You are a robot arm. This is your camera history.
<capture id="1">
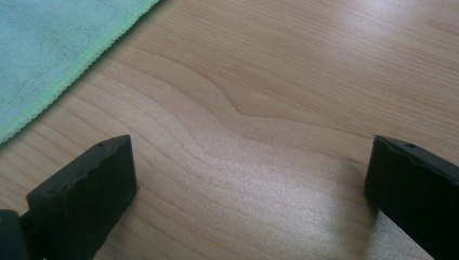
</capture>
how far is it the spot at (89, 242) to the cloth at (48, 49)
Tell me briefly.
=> About 12.0 cm apart.
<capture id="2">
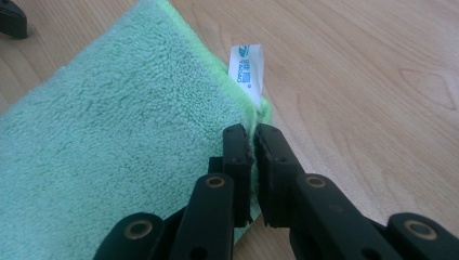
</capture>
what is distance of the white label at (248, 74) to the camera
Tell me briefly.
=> Estimated at 10.9 cm.
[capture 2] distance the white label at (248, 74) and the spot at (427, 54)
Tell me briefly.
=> roughly 10.1 cm
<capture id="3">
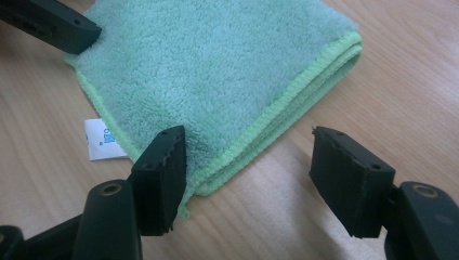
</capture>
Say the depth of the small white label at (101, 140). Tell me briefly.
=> About 10.0 cm.
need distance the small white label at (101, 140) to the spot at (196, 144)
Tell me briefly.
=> I get 4.3 cm.
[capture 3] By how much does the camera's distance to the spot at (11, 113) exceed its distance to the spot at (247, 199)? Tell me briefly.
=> Approximately 2.6 cm.
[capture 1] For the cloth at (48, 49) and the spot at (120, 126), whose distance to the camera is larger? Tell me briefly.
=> My answer is the cloth at (48, 49).
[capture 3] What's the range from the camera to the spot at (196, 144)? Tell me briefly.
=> The depth is 9.1 cm.
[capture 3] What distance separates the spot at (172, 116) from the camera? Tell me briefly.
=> Approximately 9.5 cm.
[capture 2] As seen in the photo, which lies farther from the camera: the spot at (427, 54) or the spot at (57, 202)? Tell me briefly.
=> It's the spot at (427, 54).
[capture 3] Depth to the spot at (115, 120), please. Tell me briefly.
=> The depth is 10.1 cm.
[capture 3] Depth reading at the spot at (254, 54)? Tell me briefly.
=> Looks like 9.7 cm.
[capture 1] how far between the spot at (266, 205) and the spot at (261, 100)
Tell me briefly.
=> Best guess: 5.0 cm.
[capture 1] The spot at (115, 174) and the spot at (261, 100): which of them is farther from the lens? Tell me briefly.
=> The spot at (261, 100) is more distant.
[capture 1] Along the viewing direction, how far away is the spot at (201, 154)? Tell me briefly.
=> Maybe 10.4 cm.
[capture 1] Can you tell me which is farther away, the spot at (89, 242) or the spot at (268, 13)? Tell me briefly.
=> Looks like the spot at (268, 13).
